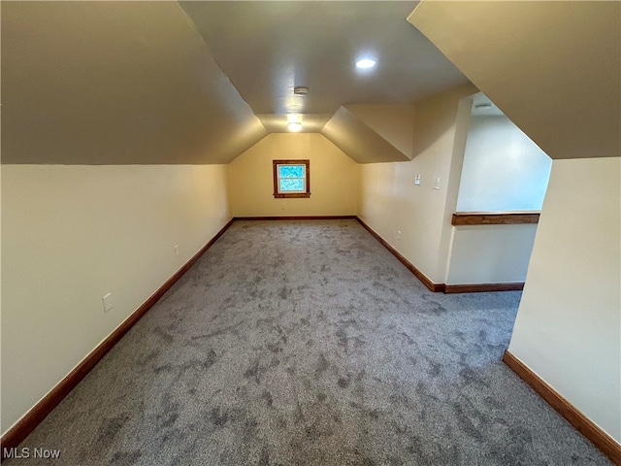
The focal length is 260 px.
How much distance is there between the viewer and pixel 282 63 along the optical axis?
181cm

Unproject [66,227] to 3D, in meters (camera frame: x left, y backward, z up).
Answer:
(1.45, -1.58, 0.03)

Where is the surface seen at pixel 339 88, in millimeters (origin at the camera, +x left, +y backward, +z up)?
(-261, -2412, 1314)

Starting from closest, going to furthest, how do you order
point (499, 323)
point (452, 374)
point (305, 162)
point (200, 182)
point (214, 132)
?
point (452, 374), point (499, 323), point (214, 132), point (200, 182), point (305, 162)

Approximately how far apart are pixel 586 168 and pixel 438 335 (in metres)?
1.39

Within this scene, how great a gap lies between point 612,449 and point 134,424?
2252 mm

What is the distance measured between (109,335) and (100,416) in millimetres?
665

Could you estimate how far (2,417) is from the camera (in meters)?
1.20

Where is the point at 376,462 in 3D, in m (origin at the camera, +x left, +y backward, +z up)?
(-0.30, -1.18, -1.02)

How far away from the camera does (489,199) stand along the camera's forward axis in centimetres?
291

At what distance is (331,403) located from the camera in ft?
4.80

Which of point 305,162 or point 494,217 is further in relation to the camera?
point 305,162

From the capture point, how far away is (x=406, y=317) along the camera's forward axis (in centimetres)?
229

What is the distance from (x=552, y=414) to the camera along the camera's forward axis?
1414mm

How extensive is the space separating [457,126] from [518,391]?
6.57 feet

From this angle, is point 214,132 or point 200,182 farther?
point 200,182

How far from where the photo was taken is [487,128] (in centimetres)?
273

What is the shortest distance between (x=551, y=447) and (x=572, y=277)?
0.82m

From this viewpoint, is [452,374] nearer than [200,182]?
Yes

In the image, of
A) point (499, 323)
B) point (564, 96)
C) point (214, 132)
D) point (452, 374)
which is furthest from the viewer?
point (214, 132)

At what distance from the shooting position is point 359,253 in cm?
394

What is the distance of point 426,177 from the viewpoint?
113 inches

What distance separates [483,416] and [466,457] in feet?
0.95
